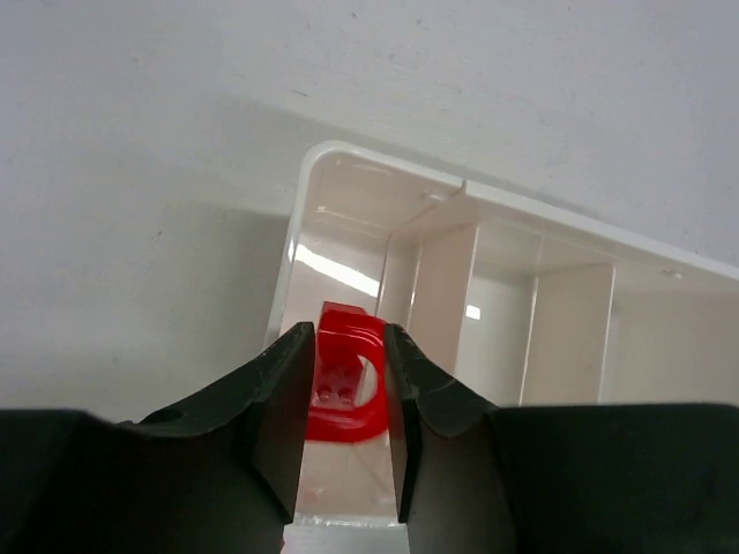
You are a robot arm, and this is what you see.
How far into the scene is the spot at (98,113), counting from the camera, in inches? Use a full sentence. The spot at (98,113) sits 9.1 inches from the camera.
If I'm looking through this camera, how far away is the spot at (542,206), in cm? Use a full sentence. Measured from the camera, the spot at (542,206) is 19.8 centimeters away.
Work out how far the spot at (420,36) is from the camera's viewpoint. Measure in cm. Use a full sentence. The spot at (420,36) appears at a camera distance of 29.3 centimeters.
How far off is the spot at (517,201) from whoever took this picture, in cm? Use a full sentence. Looking through the camera, the spot at (517,201) is about 19.5 centimeters away.
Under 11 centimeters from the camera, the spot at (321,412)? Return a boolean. False
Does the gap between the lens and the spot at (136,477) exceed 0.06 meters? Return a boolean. False
